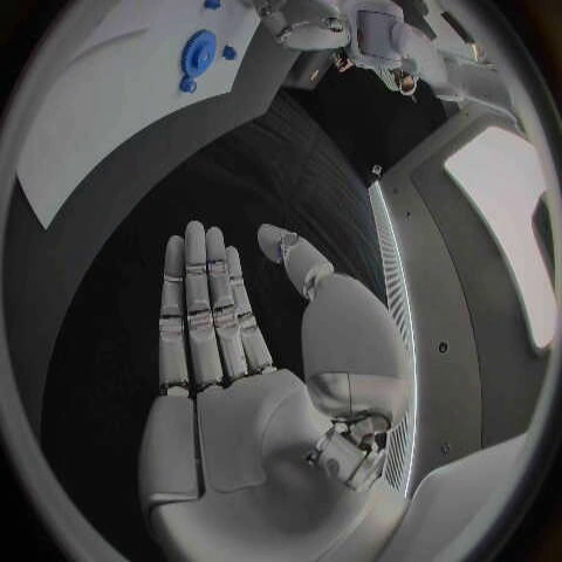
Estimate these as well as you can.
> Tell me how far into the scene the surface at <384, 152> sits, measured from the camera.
About 83.2 inches.
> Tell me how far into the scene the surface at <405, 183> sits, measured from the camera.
About 70.2 inches.
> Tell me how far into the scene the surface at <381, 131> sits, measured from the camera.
About 76.0 inches.
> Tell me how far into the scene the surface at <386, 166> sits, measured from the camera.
About 87.9 inches.
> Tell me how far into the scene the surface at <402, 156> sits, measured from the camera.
About 80.0 inches.
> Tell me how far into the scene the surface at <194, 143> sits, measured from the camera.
About 11.6 inches.
